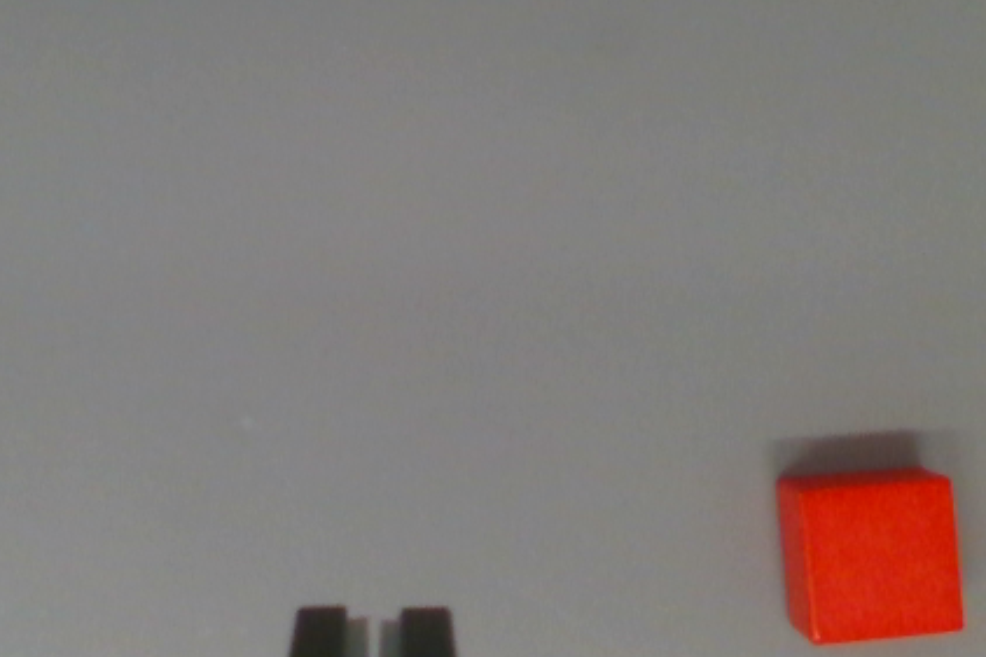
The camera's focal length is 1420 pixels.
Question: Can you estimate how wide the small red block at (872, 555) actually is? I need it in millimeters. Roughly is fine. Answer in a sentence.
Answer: To fit around the small red block at (872, 555), the fingers should spread 49 millimetres.

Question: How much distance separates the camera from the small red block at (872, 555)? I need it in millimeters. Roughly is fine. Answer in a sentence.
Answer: The small red block at (872, 555) appears at a camera distance of 409 millimetres.

